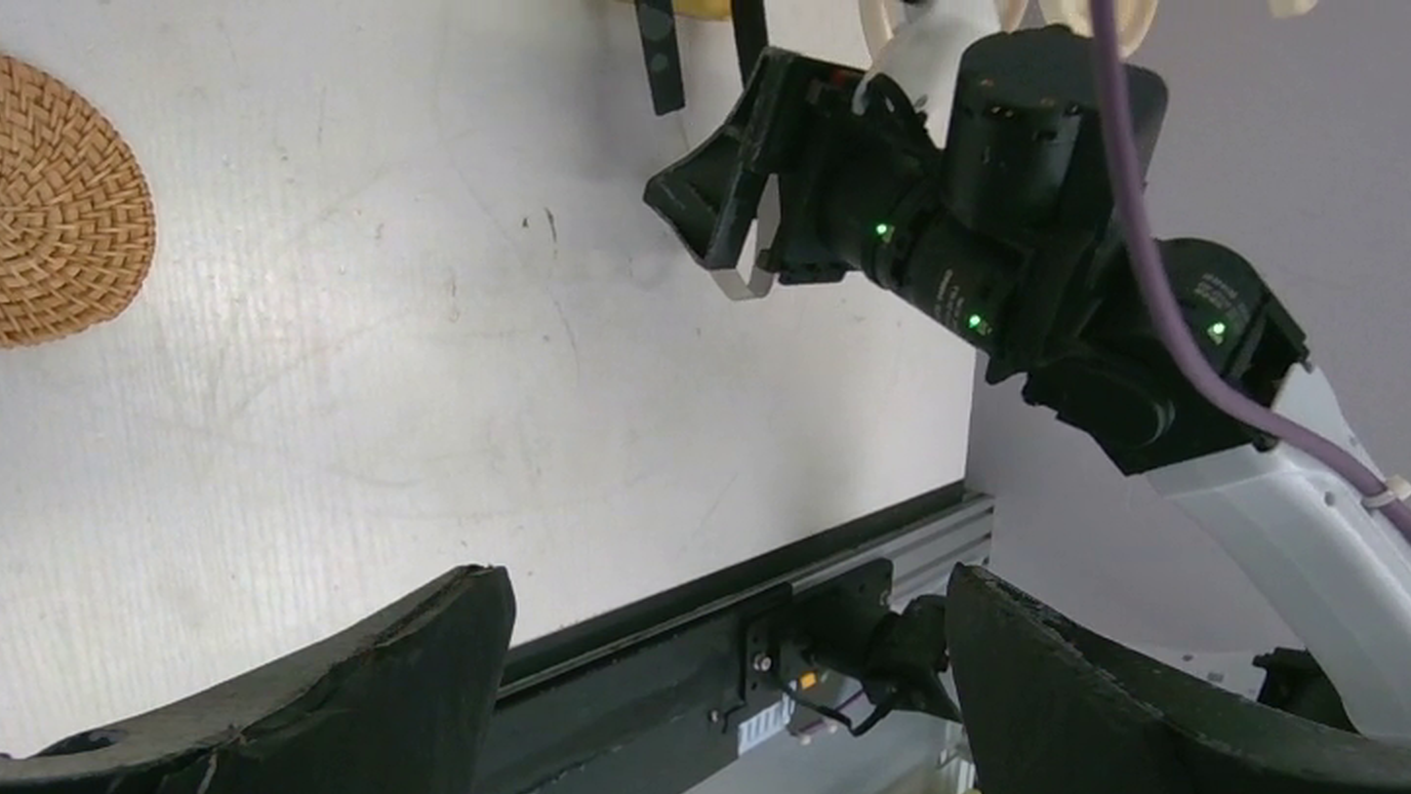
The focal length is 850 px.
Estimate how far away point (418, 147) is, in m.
0.388
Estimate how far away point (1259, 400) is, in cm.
32.6
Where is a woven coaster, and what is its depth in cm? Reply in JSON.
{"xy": [22, 199], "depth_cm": 28.8}
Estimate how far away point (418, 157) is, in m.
0.389
